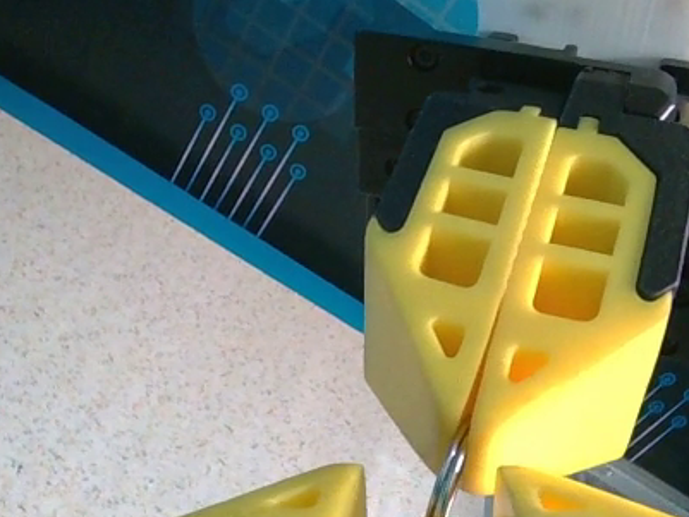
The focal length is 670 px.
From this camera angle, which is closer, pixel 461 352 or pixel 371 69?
pixel 461 352

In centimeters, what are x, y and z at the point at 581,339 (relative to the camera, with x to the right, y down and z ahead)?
(3.4, 1.2, 9.3)

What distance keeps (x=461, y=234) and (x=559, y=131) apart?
0.097ft

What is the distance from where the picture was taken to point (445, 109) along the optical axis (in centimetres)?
12.6

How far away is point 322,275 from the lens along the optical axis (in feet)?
2.560

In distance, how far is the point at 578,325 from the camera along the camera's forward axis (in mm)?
95

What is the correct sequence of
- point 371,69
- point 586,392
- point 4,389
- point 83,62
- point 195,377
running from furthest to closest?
point 83,62
point 195,377
point 4,389
point 371,69
point 586,392

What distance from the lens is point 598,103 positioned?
12.1cm

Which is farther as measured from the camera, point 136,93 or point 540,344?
point 136,93

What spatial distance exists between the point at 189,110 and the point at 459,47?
61.6cm

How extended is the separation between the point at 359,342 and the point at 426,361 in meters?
0.621

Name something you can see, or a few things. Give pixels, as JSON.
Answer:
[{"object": "thin metal ring", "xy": [452, 486]}]

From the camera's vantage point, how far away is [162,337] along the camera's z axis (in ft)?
1.916

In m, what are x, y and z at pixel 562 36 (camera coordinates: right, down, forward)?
(0.048, -0.049, 0.143)

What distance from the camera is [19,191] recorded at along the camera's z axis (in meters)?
0.625

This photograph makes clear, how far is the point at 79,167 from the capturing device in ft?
2.264

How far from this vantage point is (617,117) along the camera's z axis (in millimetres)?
118

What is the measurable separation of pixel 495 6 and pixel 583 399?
0.092 metres
